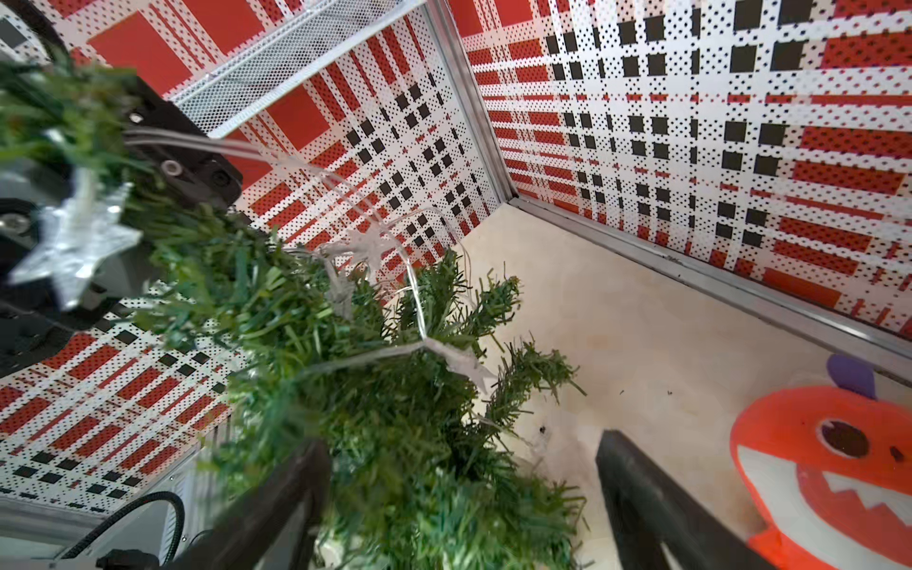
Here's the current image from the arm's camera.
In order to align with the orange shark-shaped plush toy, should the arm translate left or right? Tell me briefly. Hmm, right.
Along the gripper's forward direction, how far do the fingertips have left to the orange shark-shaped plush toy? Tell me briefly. Looks like 8.6 centimetres.
